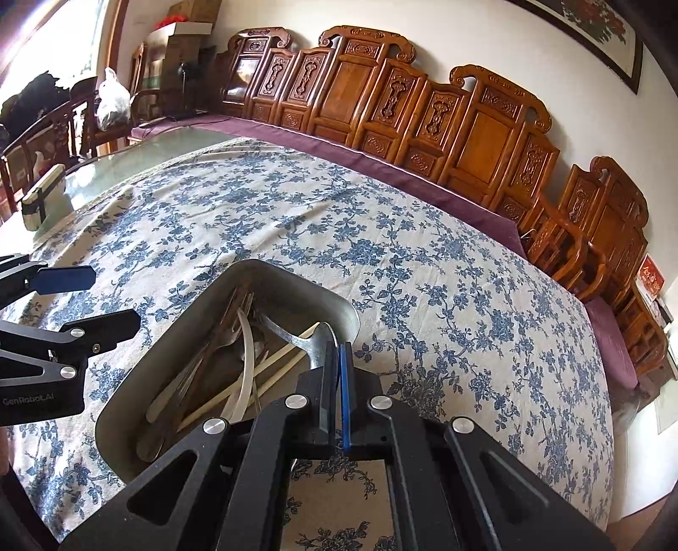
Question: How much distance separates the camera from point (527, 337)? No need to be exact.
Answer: 32 cm.

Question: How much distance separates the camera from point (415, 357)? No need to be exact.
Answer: 26 cm.

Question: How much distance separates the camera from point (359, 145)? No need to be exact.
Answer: 112 cm.

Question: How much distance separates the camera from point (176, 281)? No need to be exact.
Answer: 25 cm.

